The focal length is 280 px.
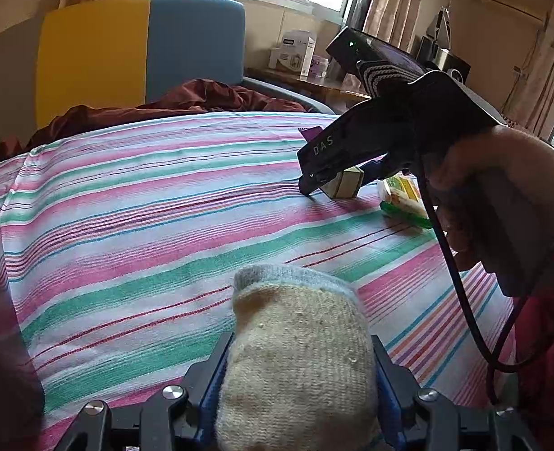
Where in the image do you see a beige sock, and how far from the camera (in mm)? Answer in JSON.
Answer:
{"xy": [296, 371], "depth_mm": 75}

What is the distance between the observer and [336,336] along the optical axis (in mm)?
86

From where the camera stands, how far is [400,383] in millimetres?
73

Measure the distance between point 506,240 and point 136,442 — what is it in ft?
0.583

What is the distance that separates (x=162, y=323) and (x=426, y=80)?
178mm

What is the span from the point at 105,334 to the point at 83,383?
0.027 metres

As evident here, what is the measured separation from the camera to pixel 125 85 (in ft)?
2.312

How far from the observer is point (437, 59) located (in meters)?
1.847

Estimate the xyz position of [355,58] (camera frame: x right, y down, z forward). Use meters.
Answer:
(0.049, -0.114, 0.155)

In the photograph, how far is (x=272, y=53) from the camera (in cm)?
122.8

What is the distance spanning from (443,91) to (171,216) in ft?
0.613

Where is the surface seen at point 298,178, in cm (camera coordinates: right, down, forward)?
(2.2, -4.9, 28.1)

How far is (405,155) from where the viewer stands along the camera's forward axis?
0.145 meters

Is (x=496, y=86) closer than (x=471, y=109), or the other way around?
(x=471, y=109)

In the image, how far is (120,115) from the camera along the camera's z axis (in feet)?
1.212

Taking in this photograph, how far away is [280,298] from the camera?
0.324ft

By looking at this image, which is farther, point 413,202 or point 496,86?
point 496,86

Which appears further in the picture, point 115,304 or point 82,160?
point 82,160
